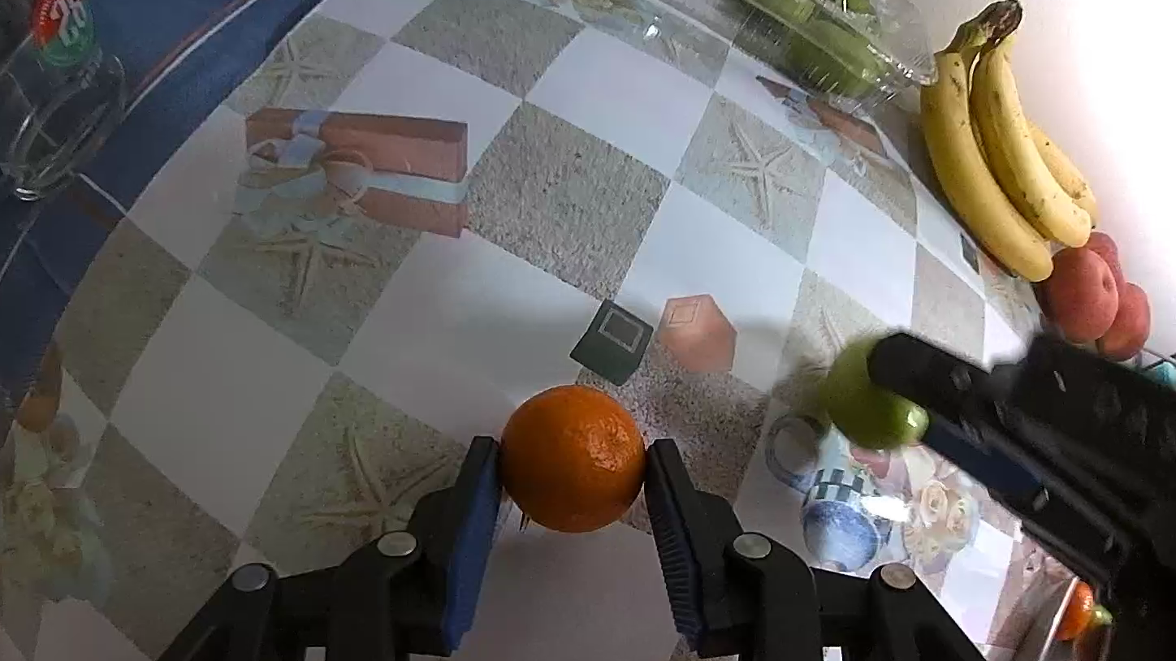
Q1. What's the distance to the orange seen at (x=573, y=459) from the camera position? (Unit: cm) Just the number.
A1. 10.6

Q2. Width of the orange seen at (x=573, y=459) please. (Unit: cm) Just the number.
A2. 3.5

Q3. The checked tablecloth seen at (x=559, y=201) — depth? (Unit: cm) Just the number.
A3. 17.7

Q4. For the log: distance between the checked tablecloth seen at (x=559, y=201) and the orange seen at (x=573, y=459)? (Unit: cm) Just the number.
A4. 10.1

